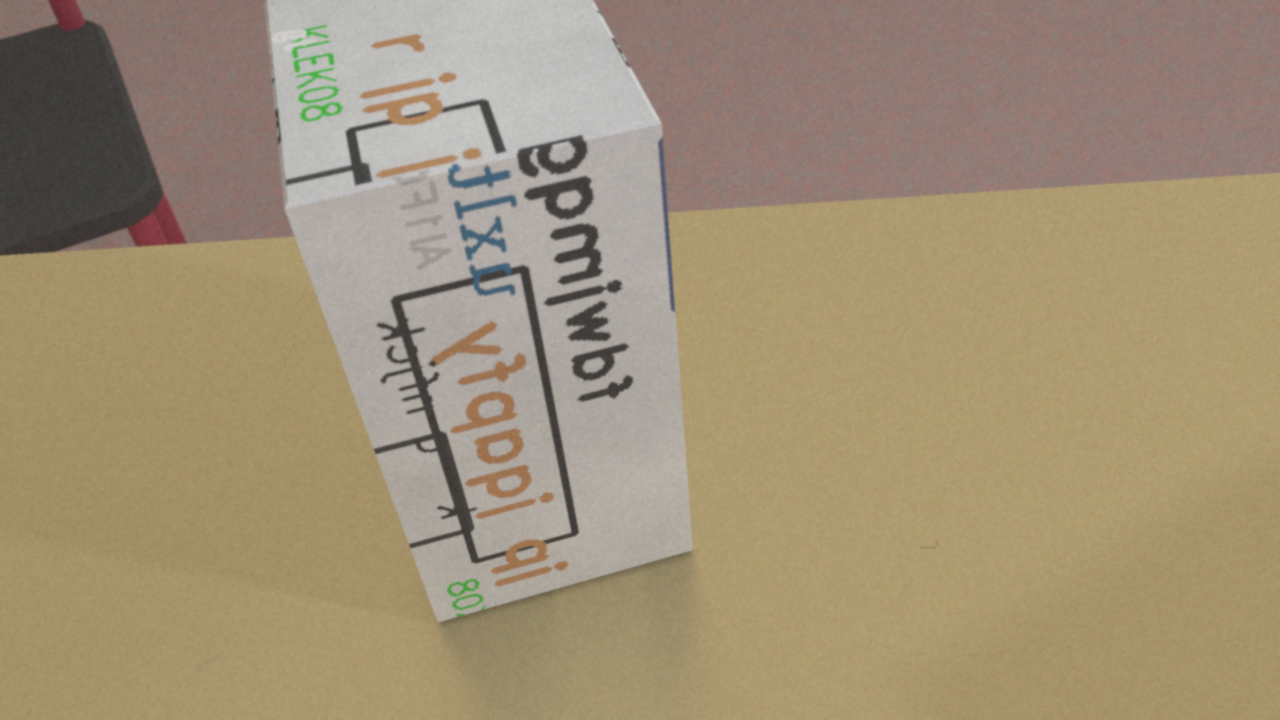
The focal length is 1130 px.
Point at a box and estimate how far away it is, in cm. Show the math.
Location: (491, 280)
Opposite edges: (324, 313), (672, 279)
Size in pixels = sqrt((672 - 324)^2 + (313 - 279)^2) = 350 px
True size ≈ 6.4 cm
Distance = focal length * true size / size in pixels = 1130 * 6.4 / 350 = 20.7 cm
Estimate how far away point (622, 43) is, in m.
2.093
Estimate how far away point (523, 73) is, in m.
0.205
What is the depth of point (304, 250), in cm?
18.8
